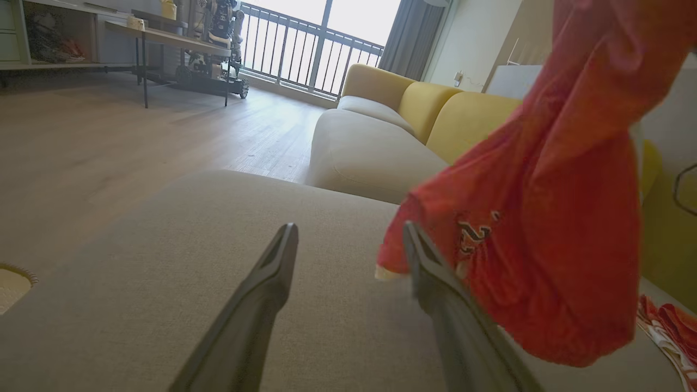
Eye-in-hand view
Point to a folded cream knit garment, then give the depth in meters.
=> I can't find the folded cream knit garment in this picture.
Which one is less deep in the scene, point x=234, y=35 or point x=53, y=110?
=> Point x=53, y=110
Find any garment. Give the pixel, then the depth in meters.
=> x=550, y=217, 0.2 m
